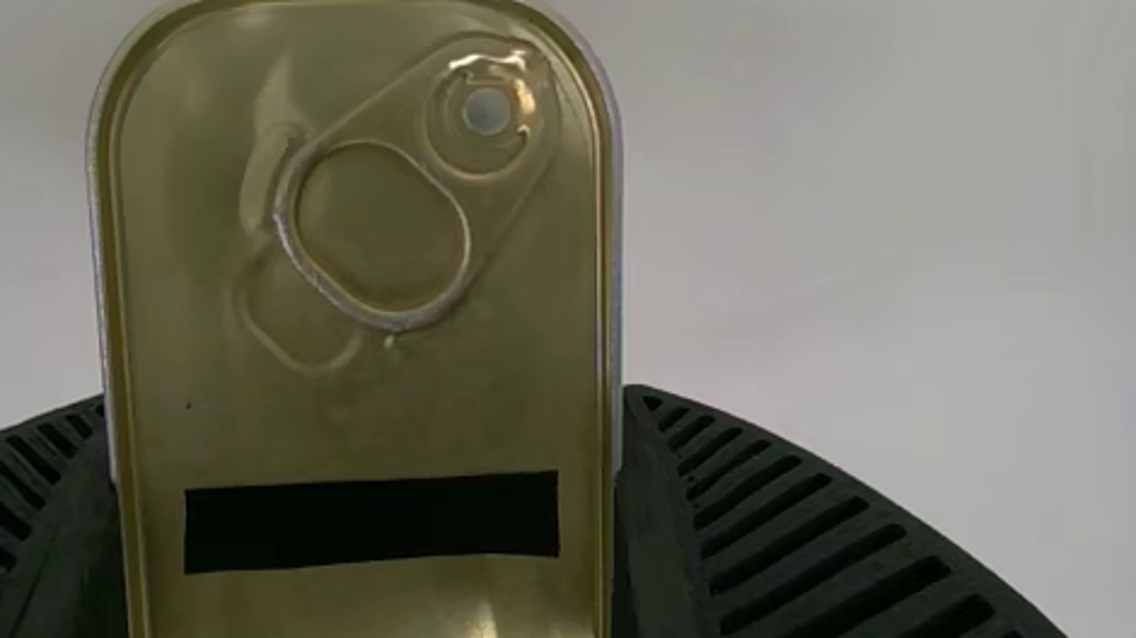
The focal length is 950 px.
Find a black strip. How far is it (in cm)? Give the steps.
Location: (371, 523)
Opposite edges: (185, 531), (557, 513)
Apparent span = sqrt((557 - 185)^2 + (531 - 513)^2) = 372 px
Physical span: about 4.1 cm
Depth = focal length * physical span / apparent span = 950 * 4.1 / 372 = 10.5 cm
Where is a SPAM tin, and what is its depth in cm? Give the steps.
Location: (371, 399)
Opposite edges: (109, 443), (620, 413)
Apparent span = sqrt((620 - 109)^2 + (443 - 413)^2) = 512 px
Physical span: about 5.5 cm
Depth = focal length * physical span / apparent span = 950 * 5.5 / 512 = 10.2 cm
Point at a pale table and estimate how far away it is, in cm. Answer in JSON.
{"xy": [883, 134], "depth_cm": 25.2}
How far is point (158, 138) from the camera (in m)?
0.100
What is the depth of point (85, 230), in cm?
23.4
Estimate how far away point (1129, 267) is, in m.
0.261
